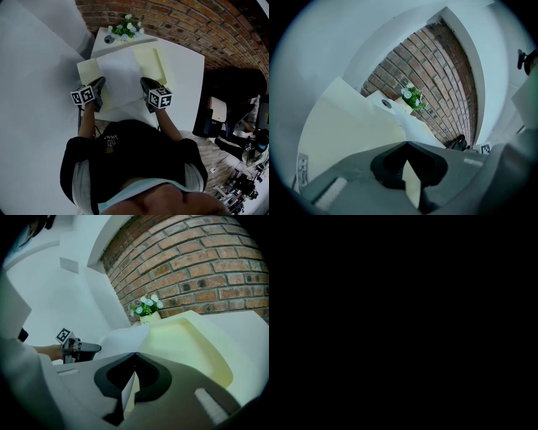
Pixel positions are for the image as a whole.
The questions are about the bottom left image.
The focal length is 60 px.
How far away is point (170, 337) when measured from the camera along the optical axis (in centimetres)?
22.6

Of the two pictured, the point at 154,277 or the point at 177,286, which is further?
the point at 154,277

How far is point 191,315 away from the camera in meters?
0.189

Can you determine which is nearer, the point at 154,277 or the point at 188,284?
the point at 188,284

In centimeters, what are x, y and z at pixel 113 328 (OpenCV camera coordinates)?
(-19.1, 6.0, 52.6)

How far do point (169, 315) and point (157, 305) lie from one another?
0.125 meters

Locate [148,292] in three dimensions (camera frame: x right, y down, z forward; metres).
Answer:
(0.079, -0.177, 0.361)

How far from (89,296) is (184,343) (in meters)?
0.627

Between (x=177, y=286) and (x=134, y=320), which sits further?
(x=134, y=320)

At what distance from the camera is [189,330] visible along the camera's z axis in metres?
0.187

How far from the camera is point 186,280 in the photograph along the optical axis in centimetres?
21.2

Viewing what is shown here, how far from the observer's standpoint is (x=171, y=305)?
1.039ft

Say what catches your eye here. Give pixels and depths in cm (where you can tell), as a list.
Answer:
- paper [128,391]
- tray [189,345]: 15.6 cm
- sheet [124,336]

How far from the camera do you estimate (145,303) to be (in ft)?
0.892

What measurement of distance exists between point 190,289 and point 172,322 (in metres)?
0.182

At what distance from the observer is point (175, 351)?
16.5 cm

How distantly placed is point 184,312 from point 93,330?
57.3 centimetres

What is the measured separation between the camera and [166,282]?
27.5cm
